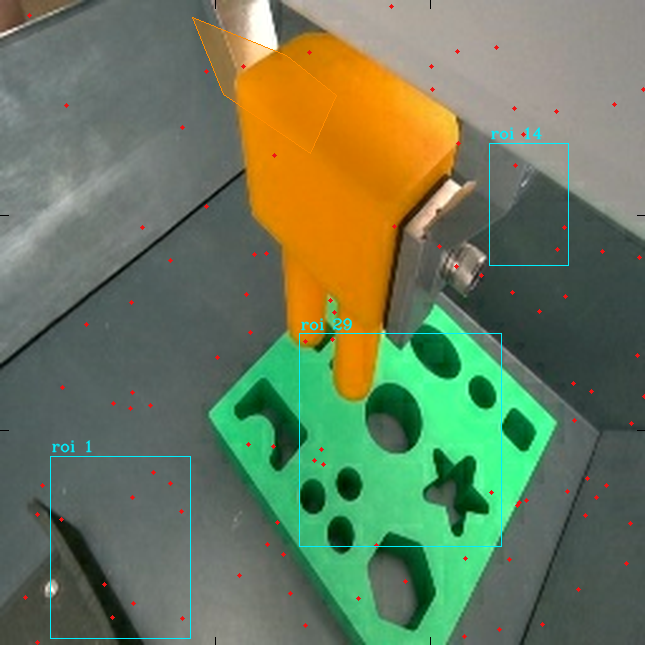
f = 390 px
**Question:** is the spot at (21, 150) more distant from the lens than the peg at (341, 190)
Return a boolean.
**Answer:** true

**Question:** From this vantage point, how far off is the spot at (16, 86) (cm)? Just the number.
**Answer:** 42

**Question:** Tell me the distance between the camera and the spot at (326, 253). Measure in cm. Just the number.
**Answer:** 14

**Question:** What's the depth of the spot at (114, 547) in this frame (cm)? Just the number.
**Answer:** 34

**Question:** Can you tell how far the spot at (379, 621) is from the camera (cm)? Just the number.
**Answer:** 29

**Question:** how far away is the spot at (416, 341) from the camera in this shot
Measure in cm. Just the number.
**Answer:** 43

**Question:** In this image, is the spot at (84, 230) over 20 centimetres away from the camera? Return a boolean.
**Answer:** true

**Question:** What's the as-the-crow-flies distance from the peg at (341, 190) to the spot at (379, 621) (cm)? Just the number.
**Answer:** 26

